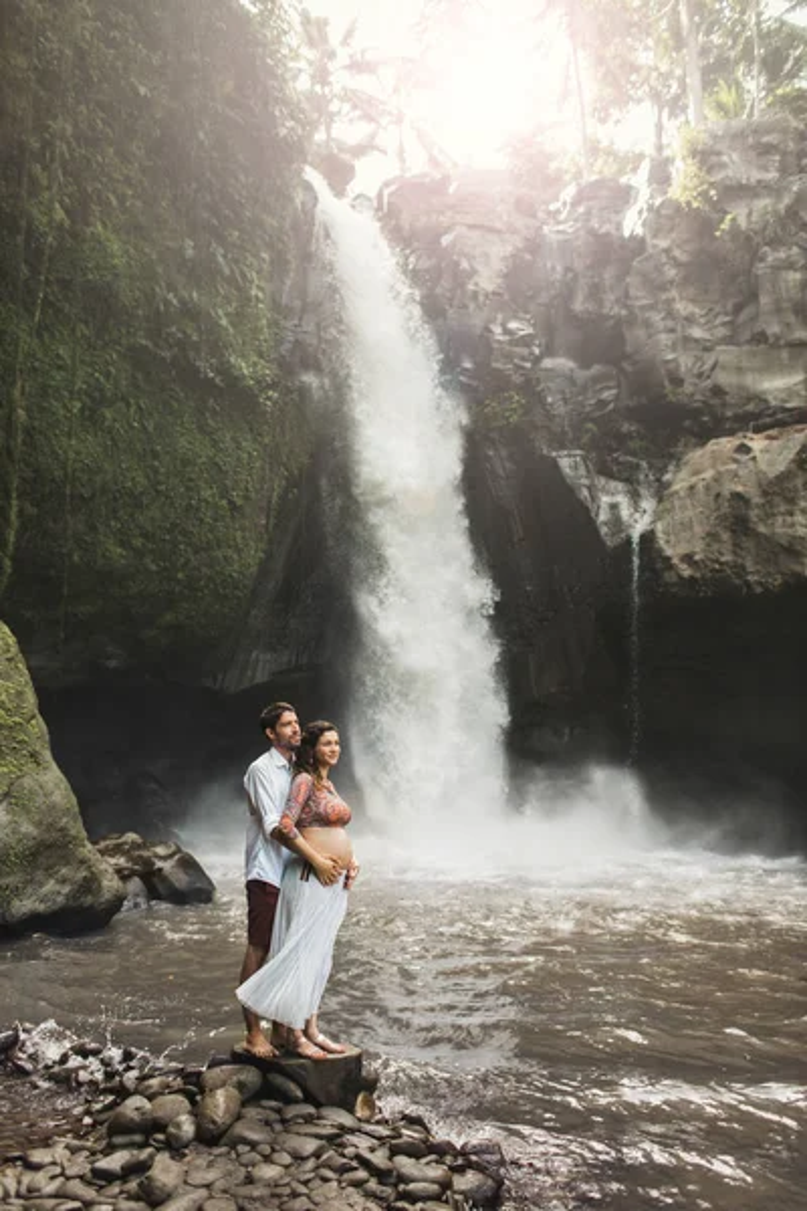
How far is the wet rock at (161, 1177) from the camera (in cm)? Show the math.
Edge pixels: (177, 1160), (149, 1205)
Physical size ≈ 21.0 cm
Size in the image = √((177 − 149)² + (1205 − 1160)²) = 53 px
Focal length ≈ 840 px
Depth = focal length × physical size / size in the image = 840 × 21.0 / 53 = 332.8 cm
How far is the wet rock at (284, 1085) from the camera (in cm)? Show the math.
Edge pixels: (265, 1078), (304, 1099)
Physical size ≈ 21.5 cm
Size in the image = √((304 − 265)² + (1099 − 1078)²) = 44 px
Depth = focal length × physical size / size in the image = 840 × 21.5 / 44 = 410.5 cm
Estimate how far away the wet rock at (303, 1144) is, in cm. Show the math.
Edge pixels: (275, 1141), (322, 1151)
Physical size ≈ 20.9 cm
Size in the image = √((322 − 275)² + (1151 − 1141)²) = 48 px
Depth = focal length × physical size / size in the image = 840 × 20.9 / 48 = 365.8 cm
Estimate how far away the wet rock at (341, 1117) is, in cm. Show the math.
Edge pixels: (319, 1110), (359, 1125)
Physical size ≈ 20.0 cm
Size in the image = √((359 − 319)² + (1125 − 1110)²) = 43 px
Depth = focal length × physical size / size in the image = 840 × 20.0 / 43 = 390.7 cm
